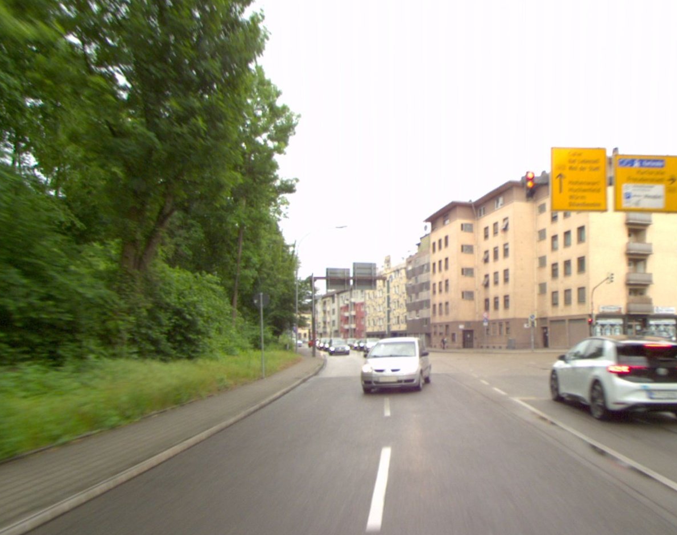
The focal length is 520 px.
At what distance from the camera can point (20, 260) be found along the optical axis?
46.7 ft

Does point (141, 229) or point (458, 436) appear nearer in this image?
point (458, 436)

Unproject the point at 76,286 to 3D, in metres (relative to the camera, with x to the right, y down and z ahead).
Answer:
(-6.36, 0.61, 14.55)

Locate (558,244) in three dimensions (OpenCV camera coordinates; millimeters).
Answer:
(22725, -2460, 50589)

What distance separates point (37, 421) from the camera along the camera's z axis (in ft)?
26.2

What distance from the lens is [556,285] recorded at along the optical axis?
164 feet

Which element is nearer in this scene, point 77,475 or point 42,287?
point 77,475

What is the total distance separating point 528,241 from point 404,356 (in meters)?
42.0

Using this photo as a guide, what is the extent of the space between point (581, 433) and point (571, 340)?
144ft

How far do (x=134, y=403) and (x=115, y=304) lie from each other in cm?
712

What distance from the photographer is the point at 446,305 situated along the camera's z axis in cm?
6647

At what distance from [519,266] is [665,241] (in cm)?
1443

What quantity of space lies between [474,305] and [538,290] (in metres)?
10.3

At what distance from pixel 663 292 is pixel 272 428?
48.3m

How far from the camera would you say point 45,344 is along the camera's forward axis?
14.5m

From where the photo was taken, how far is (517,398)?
12309mm

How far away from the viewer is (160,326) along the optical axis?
62.5 ft

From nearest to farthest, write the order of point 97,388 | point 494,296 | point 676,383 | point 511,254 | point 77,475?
1. point 77,475
2. point 676,383
3. point 97,388
4. point 511,254
5. point 494,296

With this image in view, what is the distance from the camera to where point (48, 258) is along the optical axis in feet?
49.8

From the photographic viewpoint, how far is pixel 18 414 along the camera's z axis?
8.73 meters

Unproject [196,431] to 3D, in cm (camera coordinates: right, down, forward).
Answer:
(-243, 294, 953)

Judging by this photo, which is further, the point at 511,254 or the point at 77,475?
the point at 511,254

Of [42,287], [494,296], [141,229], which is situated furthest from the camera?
[494,296]
